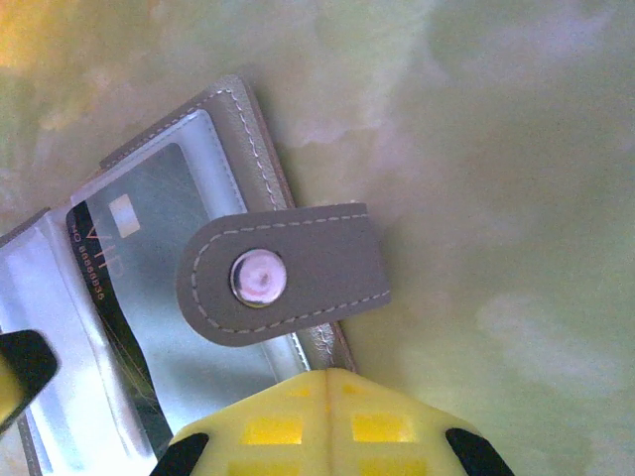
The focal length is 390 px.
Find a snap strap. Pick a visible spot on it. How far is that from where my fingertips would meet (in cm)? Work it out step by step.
Where the fingertips would meet: at (327, 389), depth ~ 9.3 cm
Snap strap: at (283, 273), depth ~ 6.6 cm
Forward = object depth - fingertip depth = 6.6 - 9.3 = -2.7 cm
Right of the fingertips ~ -0.8 cm
Down from the fingertips ~ -3.1 cm
Distance = sqrt(forward**2 + right**2 + down**2) = sqrt((-2.7)**2 + (-0.8)**2 + (-3.1)**2) = 4.2 cm
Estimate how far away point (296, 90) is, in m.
0.091
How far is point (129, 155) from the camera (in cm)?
10.8
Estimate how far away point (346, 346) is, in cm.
9.3
